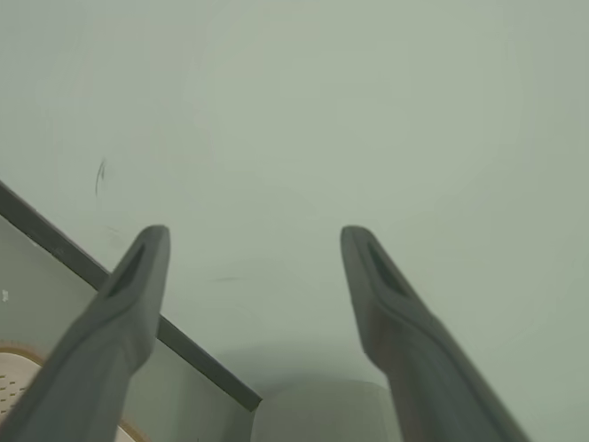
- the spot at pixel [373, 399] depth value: 67 centimetres
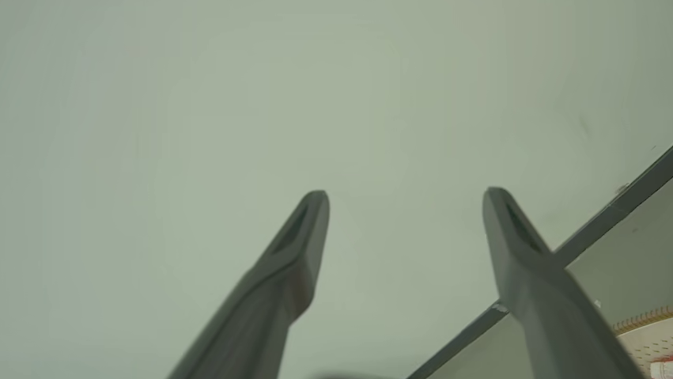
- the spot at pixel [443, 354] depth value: 101 centimetres
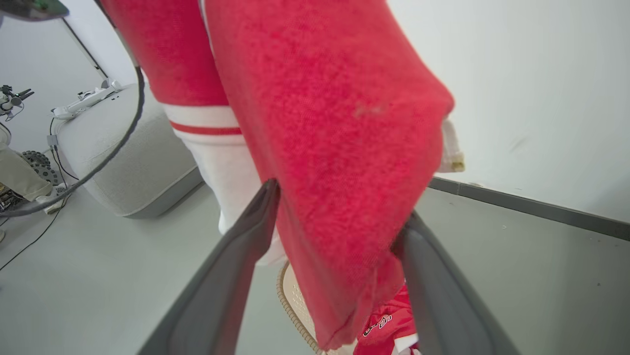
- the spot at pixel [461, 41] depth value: 35 centimetres
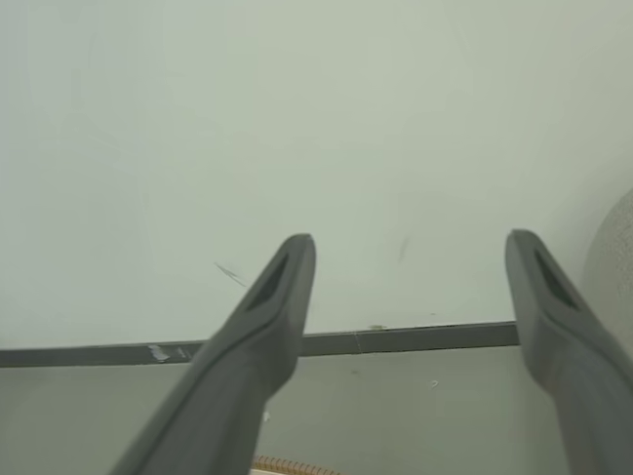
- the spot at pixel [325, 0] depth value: 44 centimetres
